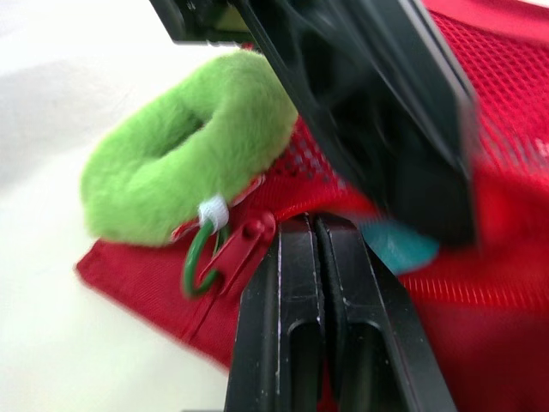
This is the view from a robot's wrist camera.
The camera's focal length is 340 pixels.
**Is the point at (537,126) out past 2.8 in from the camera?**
yes

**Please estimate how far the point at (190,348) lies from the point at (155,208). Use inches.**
1.5 in

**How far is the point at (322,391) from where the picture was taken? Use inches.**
2.4 in

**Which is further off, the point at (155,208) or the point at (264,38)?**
the point at (155,208)

